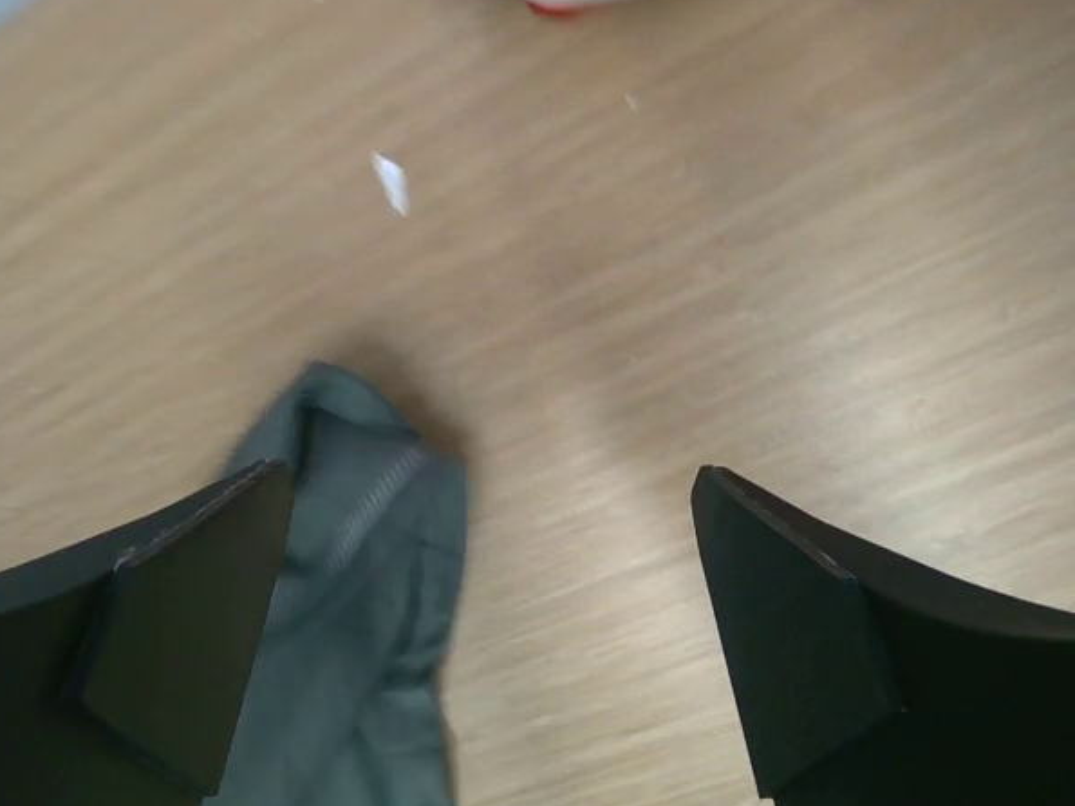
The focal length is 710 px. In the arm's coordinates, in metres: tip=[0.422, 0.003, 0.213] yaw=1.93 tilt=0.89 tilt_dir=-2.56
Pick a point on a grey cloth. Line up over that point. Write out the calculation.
Grey cloth: at (338, 747)
Spot straight below the gripper: (598, 429)
Gap right in the picture ≈ -0.133 m
Gap up in the picture ≈ -0.170 m
Picture right, in the arm's axes = (cos(yaw), sin(yaw)) = (cos(1.93), sin(1.93)) = (-0.352, 0.936)
Picture up, in the arm's axes = (-sin(yaw), cos(yaw)) = (-0.936, -0.352)
Move = gap right × picture right + gap up × picture up = -0.133 × (-0.352, 0.936) + (-0.170) × (-0.936, -0.352) = (0.206, -0.065) m
Goal = tip + move = (0.422, 0.003) + (0.206, -0.065) = (0.628, -0.062) m
Length of the move = √(0.206² + (-0.065)²) = 0.216 m
Lined up before moving (within 0.02 m)? 0.216 ≥ 0.02, so no
